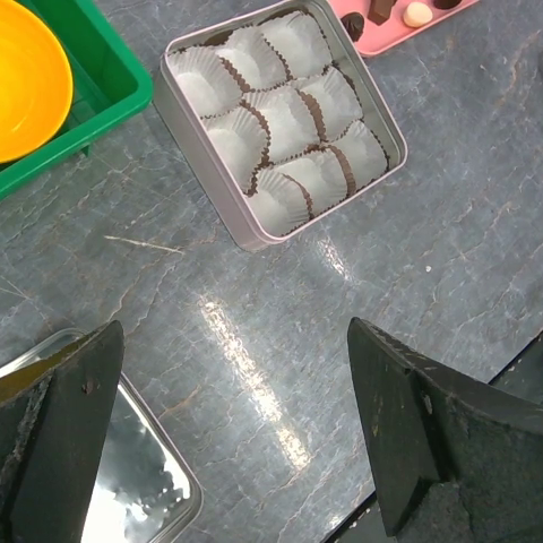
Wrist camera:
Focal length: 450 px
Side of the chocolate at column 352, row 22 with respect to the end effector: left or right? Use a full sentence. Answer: From the hand's current position, the chocolate at column 352, row 22 is to the right.
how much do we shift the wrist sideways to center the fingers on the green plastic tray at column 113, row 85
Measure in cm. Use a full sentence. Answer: Lining my fingers up with the green plastic tray at column 113, row 85 takes a sideways move of 9.8 centimetres to the left.
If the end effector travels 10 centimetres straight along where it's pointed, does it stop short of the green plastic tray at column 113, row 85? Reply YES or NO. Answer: YES
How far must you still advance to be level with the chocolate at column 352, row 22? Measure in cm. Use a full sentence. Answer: Ignoring sideways offset, the chocolate at column 352, row 22 is ahead of the fingertips along the gripper's pointing direction by 42.2 centimetres.
